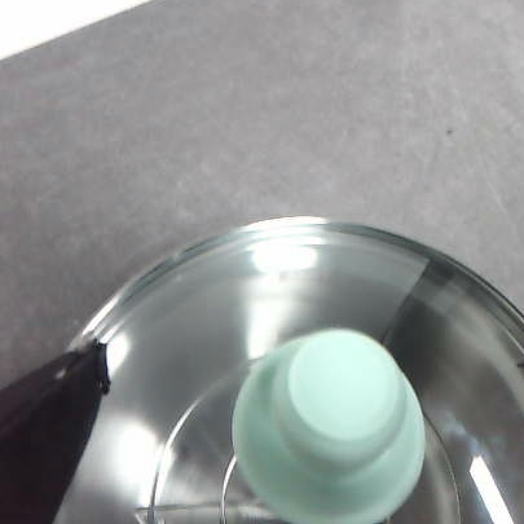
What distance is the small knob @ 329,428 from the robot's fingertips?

1.8 cm

